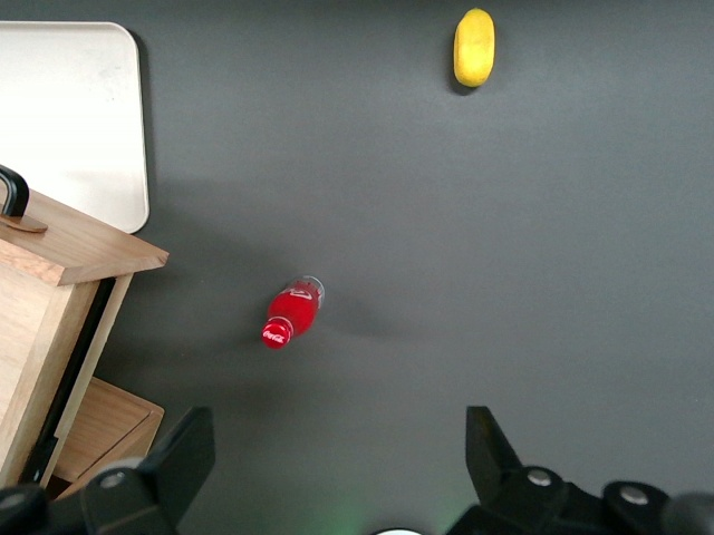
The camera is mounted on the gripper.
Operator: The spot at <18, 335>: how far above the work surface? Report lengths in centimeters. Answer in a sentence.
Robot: It's 25.0 centimeters up.
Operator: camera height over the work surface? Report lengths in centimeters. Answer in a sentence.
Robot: The camera is at 59.4 centimeters.
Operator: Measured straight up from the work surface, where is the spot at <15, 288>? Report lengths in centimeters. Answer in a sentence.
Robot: It's 25.0 centimeters up.
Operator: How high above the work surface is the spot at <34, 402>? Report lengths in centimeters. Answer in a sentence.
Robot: It's 27.7 centimeters up.
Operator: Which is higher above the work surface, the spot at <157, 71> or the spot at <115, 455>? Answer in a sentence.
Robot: The spot at <115, 455> is higher.
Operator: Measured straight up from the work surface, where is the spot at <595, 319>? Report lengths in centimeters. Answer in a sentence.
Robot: It's 0.0 centimeters up.
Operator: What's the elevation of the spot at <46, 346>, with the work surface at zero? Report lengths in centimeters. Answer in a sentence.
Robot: It's 28.4 centimeters up.
